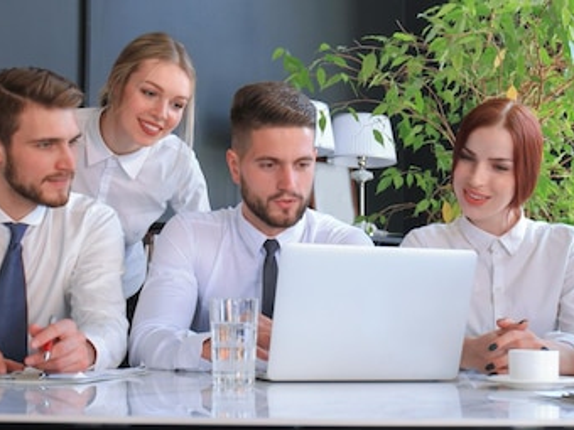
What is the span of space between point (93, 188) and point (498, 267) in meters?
1.21

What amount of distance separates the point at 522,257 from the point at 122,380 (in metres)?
1.17

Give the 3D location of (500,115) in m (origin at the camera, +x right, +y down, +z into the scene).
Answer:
(0.50, -0.23, 2.85)

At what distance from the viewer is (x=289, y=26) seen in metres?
6.19

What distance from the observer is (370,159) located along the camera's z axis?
19.7 feet

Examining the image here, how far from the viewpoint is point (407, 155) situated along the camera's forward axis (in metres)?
6.54

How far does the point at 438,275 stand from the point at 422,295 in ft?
0.14

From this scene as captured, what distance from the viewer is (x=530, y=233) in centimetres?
291

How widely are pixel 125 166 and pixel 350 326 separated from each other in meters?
1.56

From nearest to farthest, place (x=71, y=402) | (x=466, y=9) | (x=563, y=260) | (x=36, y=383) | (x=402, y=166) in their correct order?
(x=71, y=402) < (x=36, y=383) < (x=563, y=260) < (x=466, y=9) < (x=402, y=166)

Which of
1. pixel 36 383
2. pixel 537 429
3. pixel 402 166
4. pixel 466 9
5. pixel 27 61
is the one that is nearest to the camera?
pixel 537 429

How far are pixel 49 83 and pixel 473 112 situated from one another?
3.21 ft

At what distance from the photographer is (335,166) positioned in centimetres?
602

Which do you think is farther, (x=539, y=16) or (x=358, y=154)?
(x=358, y=154)

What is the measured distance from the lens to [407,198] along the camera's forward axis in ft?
21.2

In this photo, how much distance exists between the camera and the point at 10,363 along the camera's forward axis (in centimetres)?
227

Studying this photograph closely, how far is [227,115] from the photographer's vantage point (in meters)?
5.90

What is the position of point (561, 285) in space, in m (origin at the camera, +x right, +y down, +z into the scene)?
(0.63, 0.16, 2.83)

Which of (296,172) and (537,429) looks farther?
(296,172)

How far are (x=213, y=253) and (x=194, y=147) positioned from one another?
9.45 ft

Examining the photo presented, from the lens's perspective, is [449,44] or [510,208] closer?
[510,208]

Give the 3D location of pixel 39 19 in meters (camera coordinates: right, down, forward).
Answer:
(-1.00, -0.79, 5.10)

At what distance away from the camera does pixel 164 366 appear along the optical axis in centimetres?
247
